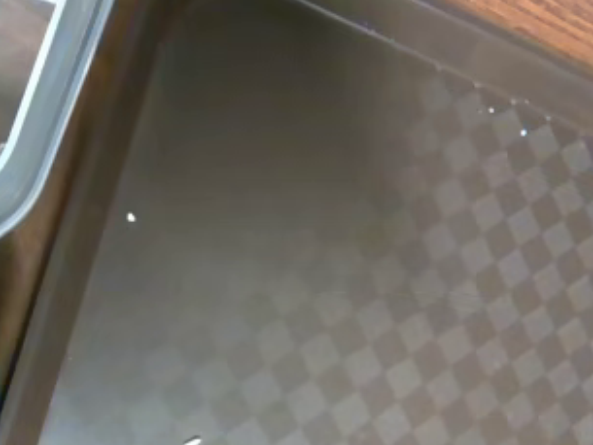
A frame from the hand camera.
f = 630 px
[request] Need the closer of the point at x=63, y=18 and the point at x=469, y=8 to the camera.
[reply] The point at x=63, y=18.
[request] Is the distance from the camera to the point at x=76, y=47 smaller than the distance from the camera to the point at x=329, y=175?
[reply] Yes.
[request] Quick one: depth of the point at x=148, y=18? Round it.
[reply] 21 cm.
